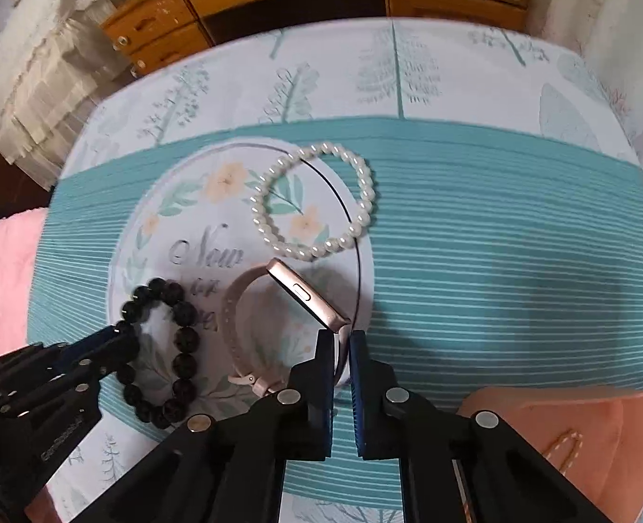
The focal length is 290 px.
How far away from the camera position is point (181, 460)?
0.049m

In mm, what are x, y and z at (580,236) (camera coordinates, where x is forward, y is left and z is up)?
(117, -150, 16)

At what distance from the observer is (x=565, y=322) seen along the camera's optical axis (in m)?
0.109

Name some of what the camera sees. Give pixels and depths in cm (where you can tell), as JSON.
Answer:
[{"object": "black bracelet", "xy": [183, 313]}, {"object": "peach-coloured box", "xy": [609, 426]}, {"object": "pink-gold watch", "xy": [306, 297], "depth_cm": 12.3}, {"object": "pearl bracelet", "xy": [364, 191]}]

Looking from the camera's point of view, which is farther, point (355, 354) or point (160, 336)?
point (160, 336)

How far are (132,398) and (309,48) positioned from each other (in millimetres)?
307

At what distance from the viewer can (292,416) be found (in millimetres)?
70

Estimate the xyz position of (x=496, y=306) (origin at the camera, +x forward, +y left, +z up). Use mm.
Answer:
(122, -85, -22)

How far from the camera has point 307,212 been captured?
158 millimetres

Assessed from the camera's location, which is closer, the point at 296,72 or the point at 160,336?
the point at 160,336

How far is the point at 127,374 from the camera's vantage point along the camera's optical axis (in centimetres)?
15.3

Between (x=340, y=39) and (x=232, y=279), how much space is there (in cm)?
22.3

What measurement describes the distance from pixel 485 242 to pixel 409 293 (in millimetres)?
49

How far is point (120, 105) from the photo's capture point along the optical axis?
273 millimetres

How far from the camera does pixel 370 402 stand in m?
0.073

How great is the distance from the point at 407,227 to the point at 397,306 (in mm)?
41

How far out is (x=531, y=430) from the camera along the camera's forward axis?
0.095 m

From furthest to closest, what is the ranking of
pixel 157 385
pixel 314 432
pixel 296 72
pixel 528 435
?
pixel 296 72 > pixel 157 385 > pixel 528 435 > pixel 314 432
